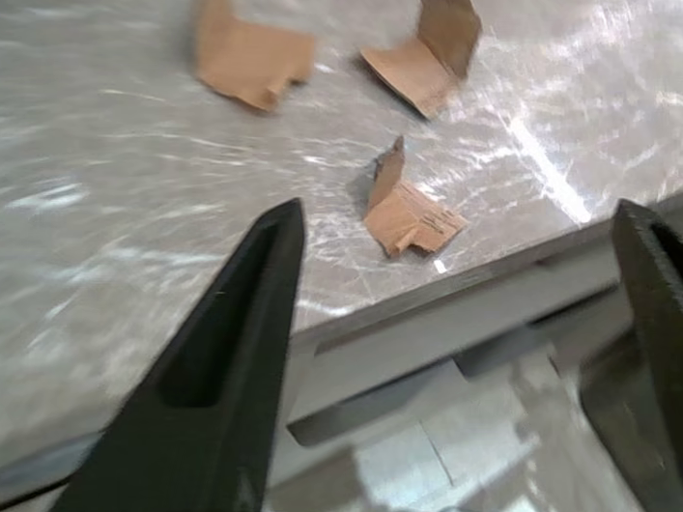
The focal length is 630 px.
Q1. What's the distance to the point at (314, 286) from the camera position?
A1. 42.6 centimeters.

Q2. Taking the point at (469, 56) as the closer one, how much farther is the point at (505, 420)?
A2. 80.5 centimeters.

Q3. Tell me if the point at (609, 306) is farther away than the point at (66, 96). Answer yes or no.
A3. Yes.

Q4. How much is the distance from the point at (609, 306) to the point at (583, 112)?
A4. 75.8 centimeters.

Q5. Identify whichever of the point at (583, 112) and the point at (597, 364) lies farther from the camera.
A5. The point at (597, 364).

